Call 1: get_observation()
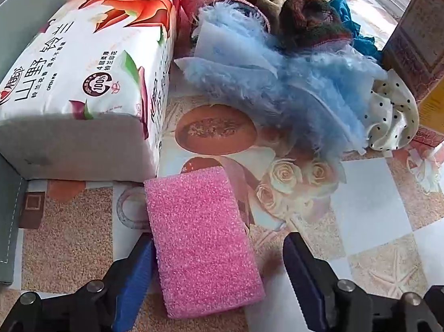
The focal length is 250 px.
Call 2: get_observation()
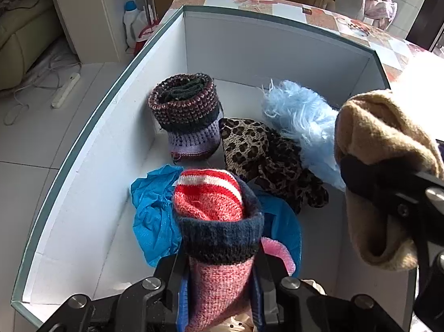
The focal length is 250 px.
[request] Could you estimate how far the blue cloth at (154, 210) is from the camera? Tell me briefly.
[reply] Approximately 7 inches.
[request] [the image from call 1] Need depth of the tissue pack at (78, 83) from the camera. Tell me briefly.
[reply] Approximately 3 inches.
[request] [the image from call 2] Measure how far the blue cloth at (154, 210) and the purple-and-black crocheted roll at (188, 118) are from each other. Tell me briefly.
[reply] Roughly 3 inches.
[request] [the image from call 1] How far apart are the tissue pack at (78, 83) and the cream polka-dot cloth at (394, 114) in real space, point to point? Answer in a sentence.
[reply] That's roughly 7 inches.
